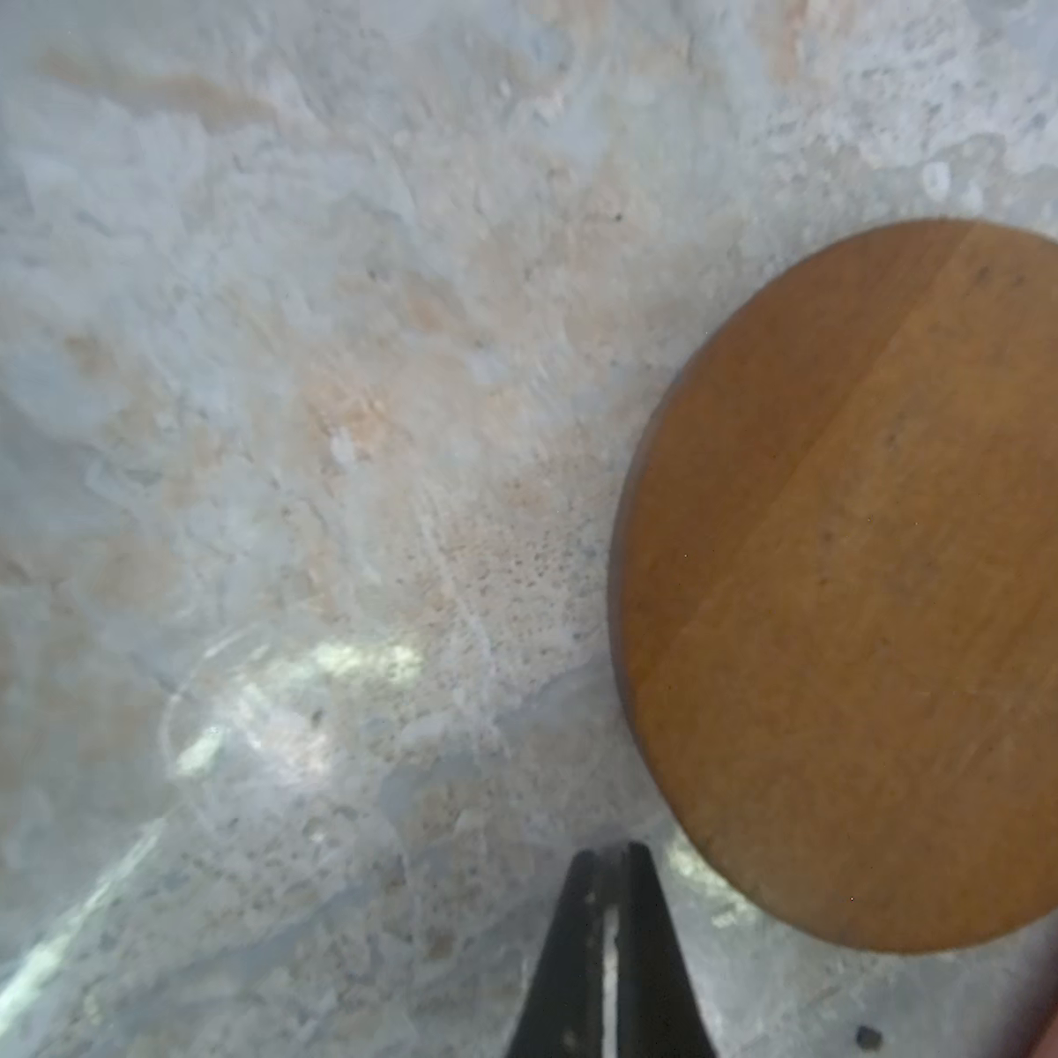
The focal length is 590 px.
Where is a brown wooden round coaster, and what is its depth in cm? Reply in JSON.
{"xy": [922, 589], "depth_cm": 9.5}
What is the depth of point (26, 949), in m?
0.087
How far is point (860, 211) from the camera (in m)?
0.098
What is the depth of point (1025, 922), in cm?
9.9
